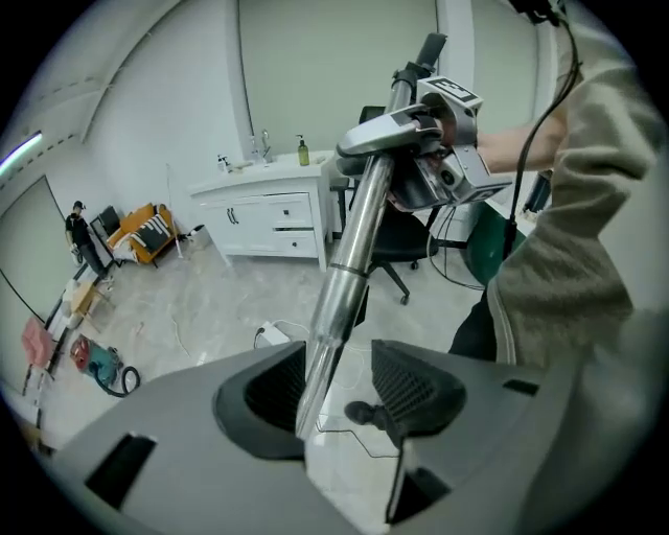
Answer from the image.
Q: i need the depth for the surface at x=237, y=259
A rough figure will do.
A: Roughly 57 inches.
Q: How far into the scene is the metal tube at pixel x=346, y=251, counting from the camera? A rough figure will do.
A: Roughly 5 inches.
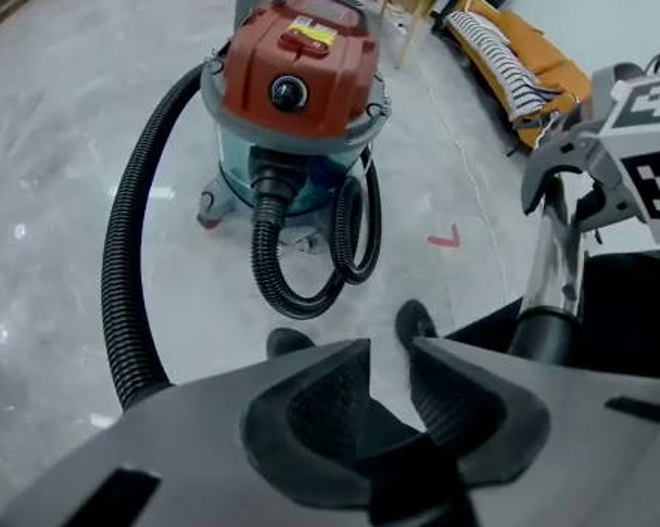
Q: i need the depth for the surface at x=303, y=332
A rough figure will do.
A: Roughly 22 inches.
Q: How far into the scene is the red-topped vacuum cleaner at pixel x=300, y=76, counting from the camera? A rough figure will do.
A: Roughly 8 inches.
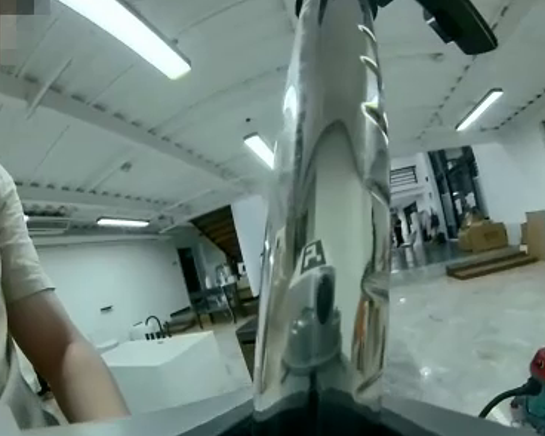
Q: i need the depth for the surface at x=225, y=85
A rough figure will do.
A: Roughly 88 inches.
Q: How far into the scene is the surface at x=406, y=83, counting from the camera? A rough figure will do.
A: Roughly 97 inches.
